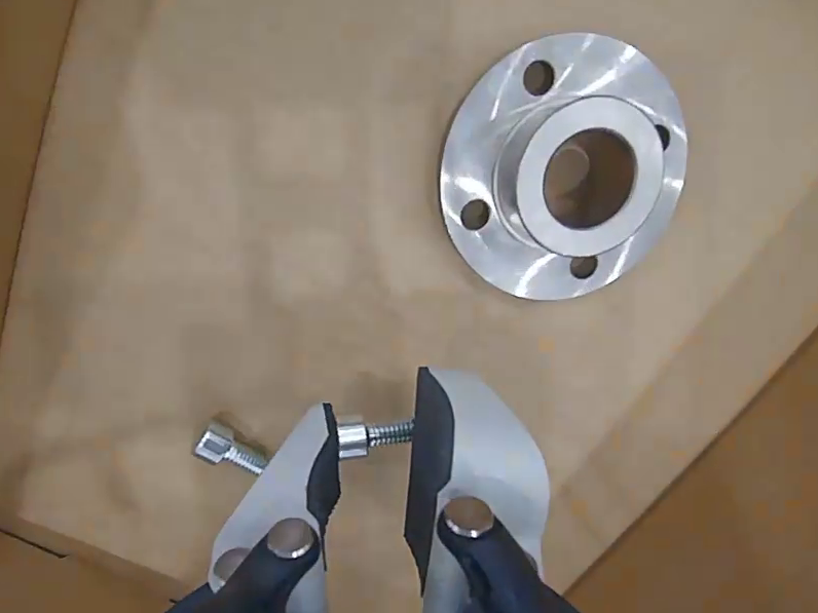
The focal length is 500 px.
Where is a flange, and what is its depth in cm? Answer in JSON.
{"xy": [583, 108], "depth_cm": 10.1}
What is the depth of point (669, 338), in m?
0.135
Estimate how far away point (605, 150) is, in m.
0.111
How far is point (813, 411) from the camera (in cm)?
12.6
